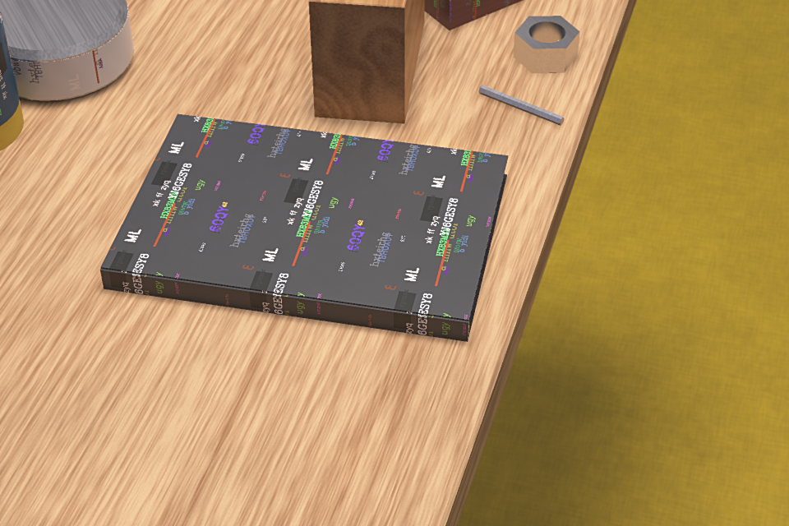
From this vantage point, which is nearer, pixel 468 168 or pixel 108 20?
pixel 468 168

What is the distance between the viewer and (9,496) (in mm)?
648

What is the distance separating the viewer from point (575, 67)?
34.16 inches

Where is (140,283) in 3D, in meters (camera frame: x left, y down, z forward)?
(0.122, 0.010, 0.731)

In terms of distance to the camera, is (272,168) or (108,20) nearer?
(272,168)

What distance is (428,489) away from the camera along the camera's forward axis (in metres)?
0.649

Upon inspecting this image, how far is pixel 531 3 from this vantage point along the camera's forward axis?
0.915 m

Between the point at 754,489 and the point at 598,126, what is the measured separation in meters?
0.648

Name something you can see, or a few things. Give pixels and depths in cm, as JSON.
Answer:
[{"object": "nut", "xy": [546, 44], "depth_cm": 85.5}, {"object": "book", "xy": [312, 226], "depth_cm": 75.0}]

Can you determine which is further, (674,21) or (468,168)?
(674,21)

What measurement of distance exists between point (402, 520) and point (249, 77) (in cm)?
32.1

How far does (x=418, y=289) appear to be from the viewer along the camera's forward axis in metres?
0.718

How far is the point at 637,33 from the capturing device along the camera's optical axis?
2.303 m

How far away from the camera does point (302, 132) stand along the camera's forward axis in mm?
804

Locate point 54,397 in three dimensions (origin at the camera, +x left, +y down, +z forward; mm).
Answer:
(153, 60, 688)

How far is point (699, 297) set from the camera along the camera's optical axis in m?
1.891

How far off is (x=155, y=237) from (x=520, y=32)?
0.252 metres

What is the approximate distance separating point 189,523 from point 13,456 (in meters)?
0.088
